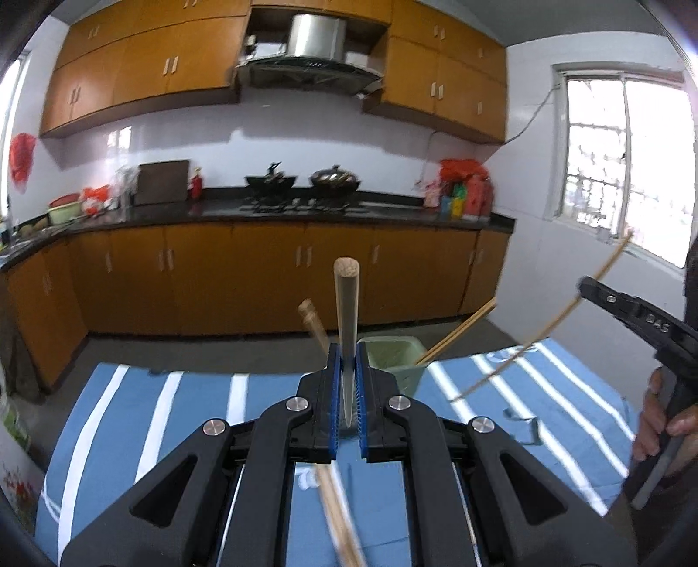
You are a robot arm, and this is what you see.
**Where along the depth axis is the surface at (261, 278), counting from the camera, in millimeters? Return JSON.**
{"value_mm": 1415}

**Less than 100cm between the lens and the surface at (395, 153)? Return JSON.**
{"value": false}

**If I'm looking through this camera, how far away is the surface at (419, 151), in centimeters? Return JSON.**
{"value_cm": 195}

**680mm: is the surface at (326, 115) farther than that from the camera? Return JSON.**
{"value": true}

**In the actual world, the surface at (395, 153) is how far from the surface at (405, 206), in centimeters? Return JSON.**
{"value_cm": 43}

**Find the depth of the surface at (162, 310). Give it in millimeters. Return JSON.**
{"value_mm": 1297}

